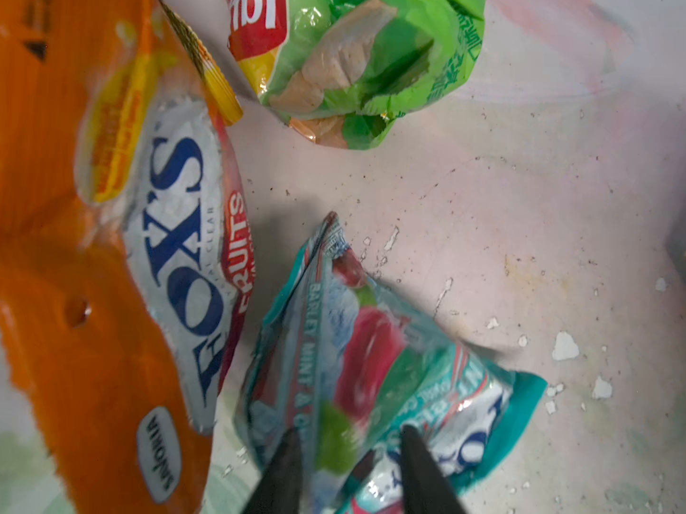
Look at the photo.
what is distance of the green chip bag at column 363, row 44 to the camera
[centimeters] A rough figure will do. Answer in a sentence. The green chip bag at column 363, row 44 lies at roughly 11 cm from the camera.
Give the two-axis move, ignoring depth, that centers the gripper on the green chip bag at column 363, row 44. [centimeters] A rough figure will do. Answer in a sentence. To aim the arm at the green chip bag at column 363, row 44, jog it 0 cm to the right and 10 cm up.
